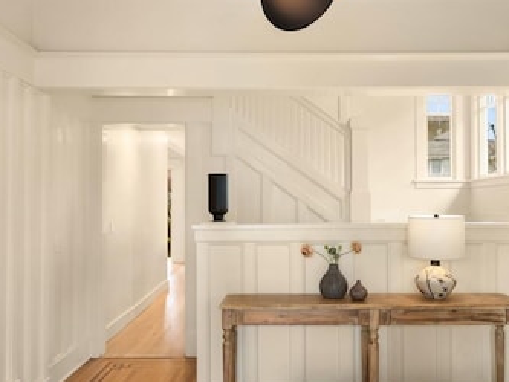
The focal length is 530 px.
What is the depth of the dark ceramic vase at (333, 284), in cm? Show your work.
Opposite edges: (333, 263), (333, 300)
Actual span: about 25.0 cm
Span in the image = 300 - 263 = 37 px
Depth = focal length * actual span / span in the image = 530 * 25.0 / 37 = 358.1 cm
